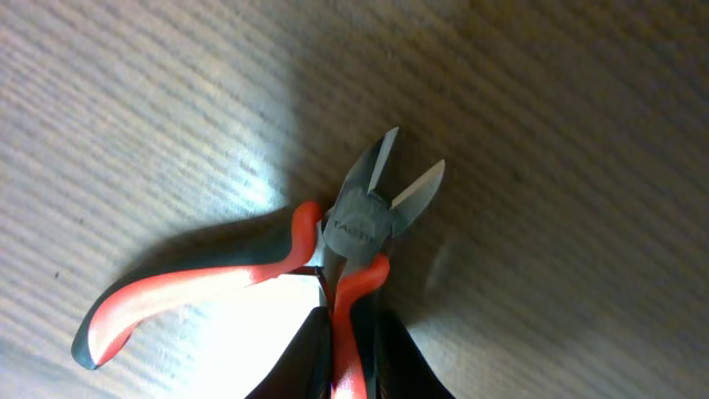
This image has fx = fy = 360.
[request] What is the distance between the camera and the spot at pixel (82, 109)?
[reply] Approximately 8.5 cm
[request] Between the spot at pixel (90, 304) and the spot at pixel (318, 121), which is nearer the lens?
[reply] The spot at pixel (318, 121)
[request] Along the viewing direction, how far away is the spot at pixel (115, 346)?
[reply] Approximately 10.8 cm
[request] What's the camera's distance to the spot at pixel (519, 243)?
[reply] Approximately 8.4 cm
